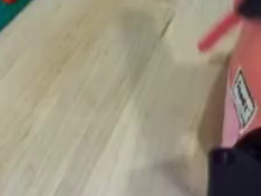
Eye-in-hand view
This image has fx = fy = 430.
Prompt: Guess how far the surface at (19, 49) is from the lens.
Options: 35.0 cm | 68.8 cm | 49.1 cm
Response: 35.0 cm

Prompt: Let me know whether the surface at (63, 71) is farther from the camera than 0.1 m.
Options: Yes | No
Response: Yes

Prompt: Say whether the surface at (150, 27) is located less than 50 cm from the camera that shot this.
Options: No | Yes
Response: Yes

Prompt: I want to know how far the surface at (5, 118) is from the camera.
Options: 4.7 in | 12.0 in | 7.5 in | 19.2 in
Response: 12.0 in

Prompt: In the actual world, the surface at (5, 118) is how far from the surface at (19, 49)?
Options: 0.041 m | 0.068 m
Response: 0.068 m

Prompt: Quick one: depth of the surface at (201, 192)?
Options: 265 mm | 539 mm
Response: 265 mm

